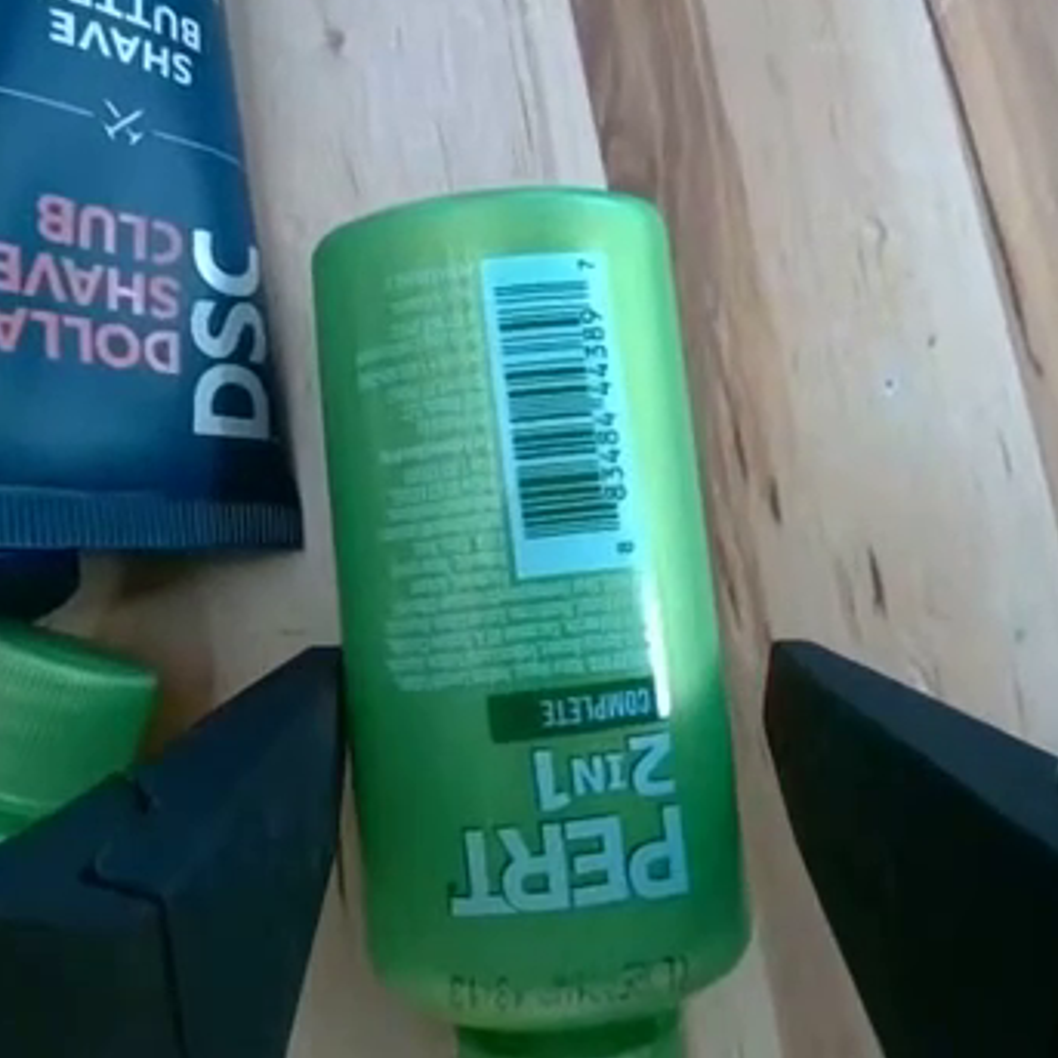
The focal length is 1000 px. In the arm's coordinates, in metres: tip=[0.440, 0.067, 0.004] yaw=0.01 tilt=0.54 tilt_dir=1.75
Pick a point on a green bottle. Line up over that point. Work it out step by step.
Green bottle: at (525, 569)
Going straight down, the gripper lands at: (576, 676)
Error right in the picture ~ -0.004 m
Error up in the picture ~ 0.010 m
Picture right, in the arm's axes = (cos(yaw), sin(yaw)) = (cos(0.01), sin(0.01)) = (1.000, 0.010)
Picture up, in the arm's axes = (-sin(yaw), cos(yaw)) = (-0.010, 1.000)
Move = error right * picture right + error up * picture up = -0.004 * (1.000, 0.010) + 0.010 * (-0.010, 1.000) = (-0.004, 0.010) m
Target = tip + move = (0.440, 0.067) + (-0.004, 0.010) = (0.436, 0.077) m
Distance to move = sqrt((-0.004)**2 + 0.010**2) = 0.011 m
Already lined up (within 0.02 m)? 0.011 < 0.02, so yes
